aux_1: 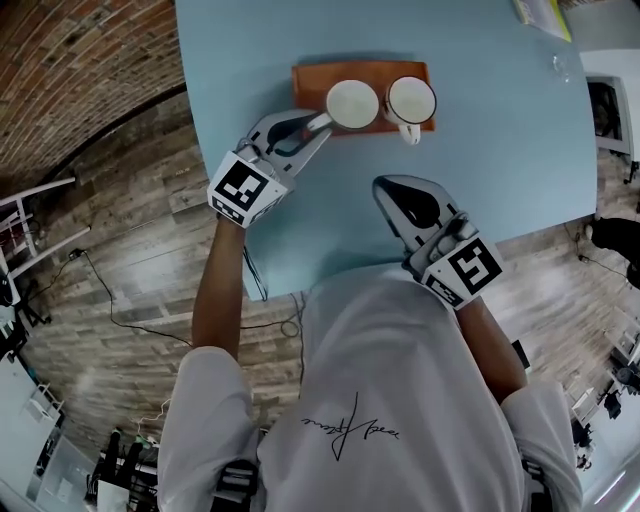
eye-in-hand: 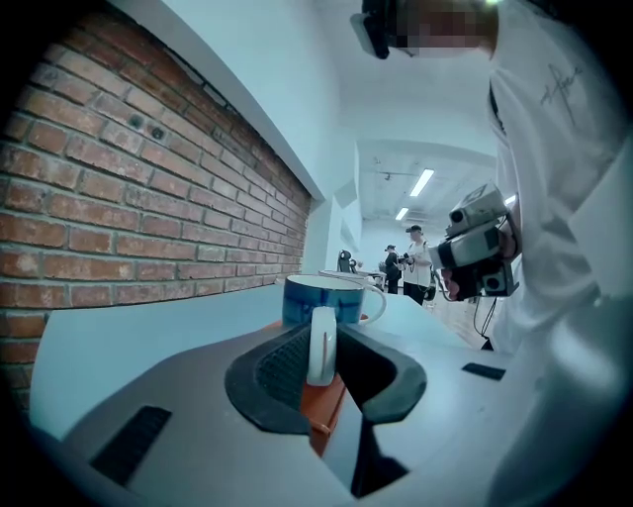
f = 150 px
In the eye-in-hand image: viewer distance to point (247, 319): 0.353 m
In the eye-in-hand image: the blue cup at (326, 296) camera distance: 0.108 m
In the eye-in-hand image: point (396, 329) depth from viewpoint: 0.395 m
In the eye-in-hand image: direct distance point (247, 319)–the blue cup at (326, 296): 0.343 m
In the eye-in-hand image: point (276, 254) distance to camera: 0.818 m
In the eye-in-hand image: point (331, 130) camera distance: 1.073 m
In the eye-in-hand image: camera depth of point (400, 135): 1.091 m
